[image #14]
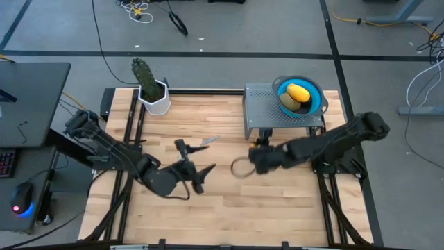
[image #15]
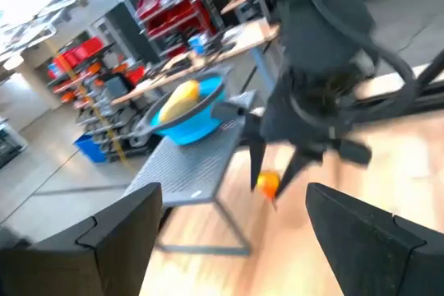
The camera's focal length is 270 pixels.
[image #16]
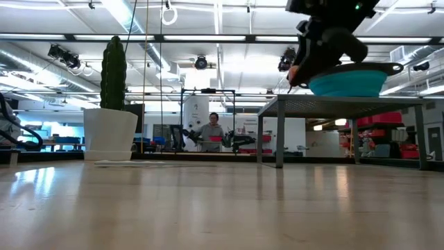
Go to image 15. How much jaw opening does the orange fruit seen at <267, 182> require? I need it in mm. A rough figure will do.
26 mm
